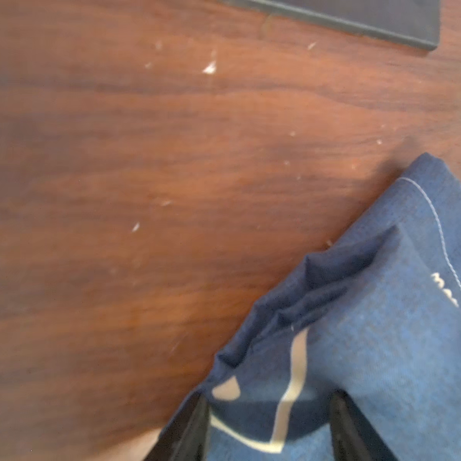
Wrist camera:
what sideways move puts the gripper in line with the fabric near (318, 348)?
16 millimeters to the right
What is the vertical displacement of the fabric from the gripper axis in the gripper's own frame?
25 millimeters up
